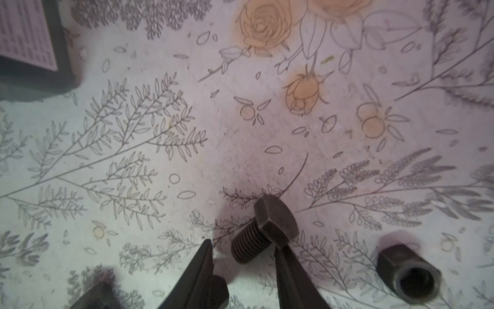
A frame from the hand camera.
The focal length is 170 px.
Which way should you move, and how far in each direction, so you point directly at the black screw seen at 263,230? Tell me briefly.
0.010 meters right and 0.019 meters up, roughly.

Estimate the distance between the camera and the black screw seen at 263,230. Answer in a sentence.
It's about 0.082 meters away.

